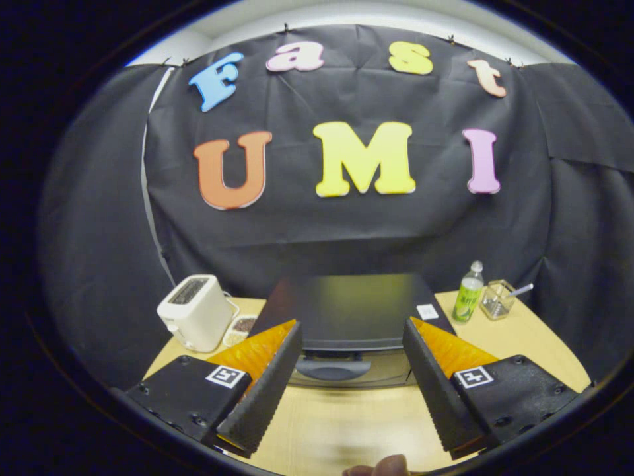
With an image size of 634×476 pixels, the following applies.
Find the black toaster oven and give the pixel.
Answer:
[350,311]

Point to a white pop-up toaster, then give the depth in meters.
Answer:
(197,312), 0.420 meters

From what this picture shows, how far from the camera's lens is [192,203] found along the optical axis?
0.72m

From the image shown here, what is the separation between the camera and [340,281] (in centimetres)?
42.1

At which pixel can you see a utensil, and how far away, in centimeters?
(524, 289), 34.4 centimeters

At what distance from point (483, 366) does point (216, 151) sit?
900mm

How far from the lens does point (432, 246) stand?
2.254 feet

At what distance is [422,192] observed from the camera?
2.191 ft

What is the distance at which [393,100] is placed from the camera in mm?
616

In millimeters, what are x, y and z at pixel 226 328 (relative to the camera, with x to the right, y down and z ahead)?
(-267, 284, 524)

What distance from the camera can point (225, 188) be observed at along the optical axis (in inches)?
28.16

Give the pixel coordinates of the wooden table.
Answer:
(337, 423)

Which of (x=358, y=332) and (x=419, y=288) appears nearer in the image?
(x=358, y=332)

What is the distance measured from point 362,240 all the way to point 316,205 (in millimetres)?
205

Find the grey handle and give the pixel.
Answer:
(332, 368)

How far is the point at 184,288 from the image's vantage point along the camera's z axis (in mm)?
492

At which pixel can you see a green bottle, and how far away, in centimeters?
[467,292], 40.0 centimeters

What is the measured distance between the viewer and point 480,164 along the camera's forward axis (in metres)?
0.60

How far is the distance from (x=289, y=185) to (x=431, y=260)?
58.6cm

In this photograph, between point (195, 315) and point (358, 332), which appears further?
point (195, 315)

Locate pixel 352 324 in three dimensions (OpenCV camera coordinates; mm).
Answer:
(49, 146, 291)

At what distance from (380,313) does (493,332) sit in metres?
0.38

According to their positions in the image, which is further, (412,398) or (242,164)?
(242,164)
